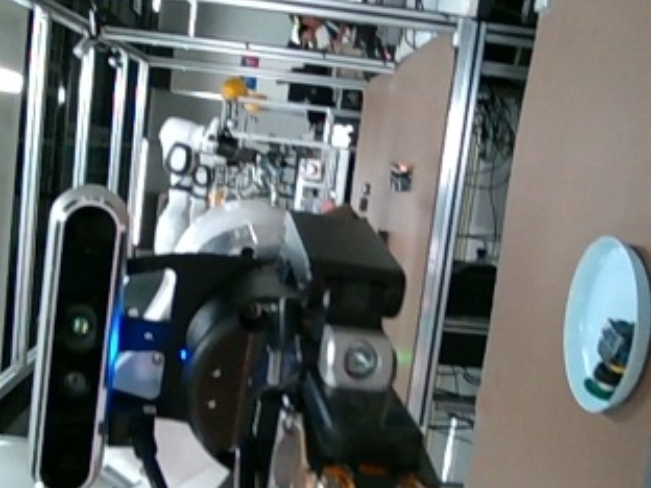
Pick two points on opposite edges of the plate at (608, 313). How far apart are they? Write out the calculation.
True span ≈ 17.9 cm
Opposite edges: (608, 238), (608, 409)
Span in the image = 409 - 238 = 171 px
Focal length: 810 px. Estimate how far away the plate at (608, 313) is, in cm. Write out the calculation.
Distance = focal length * true span / span in the image = 810 * 17.9 / 171 = 84.8 cm
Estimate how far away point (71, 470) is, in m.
0.333
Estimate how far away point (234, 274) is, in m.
0.352
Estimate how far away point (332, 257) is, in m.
0.272
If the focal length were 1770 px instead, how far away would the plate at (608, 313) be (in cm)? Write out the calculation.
Distance = focal length * true span / span in the image = 1770 * 17.9 / 171 = 185.3 cm
